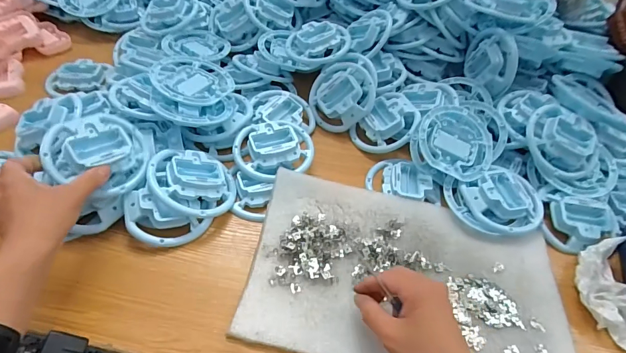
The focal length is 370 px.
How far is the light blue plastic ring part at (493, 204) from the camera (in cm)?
46.3
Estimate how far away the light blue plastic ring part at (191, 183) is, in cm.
43.2
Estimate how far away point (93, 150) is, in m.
0.39
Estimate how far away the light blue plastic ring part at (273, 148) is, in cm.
47.9
